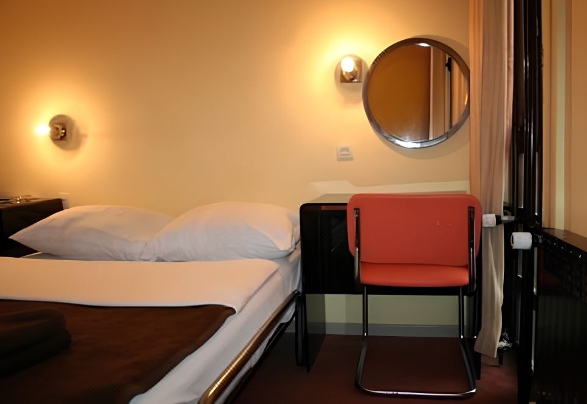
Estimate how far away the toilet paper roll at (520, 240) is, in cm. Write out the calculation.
Endpoints: (510, 240), (532, 240)
Physical size ≈ 7.5 cm
Apparent size = 532 − 510 = 22 px
Focal length ≈ 570 px
Distance from the camera = focal length × physical size ÷ apparent size = 570 × 7.5 ÷ 22 = 194.3 cm
